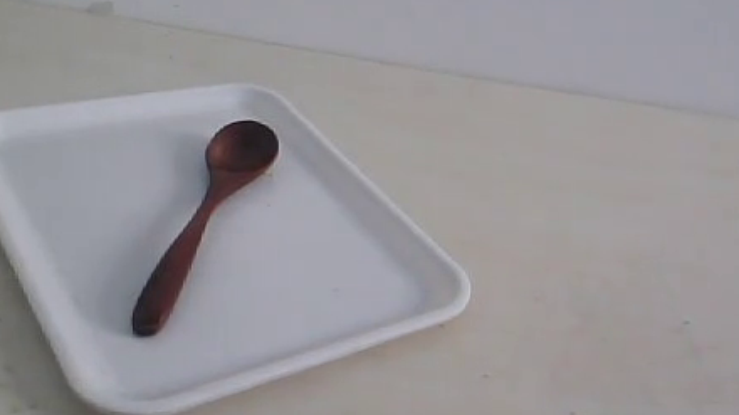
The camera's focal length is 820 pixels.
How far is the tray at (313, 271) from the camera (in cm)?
46.6
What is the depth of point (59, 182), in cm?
45.9
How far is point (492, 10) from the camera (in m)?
0.648
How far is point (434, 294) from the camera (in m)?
0.434
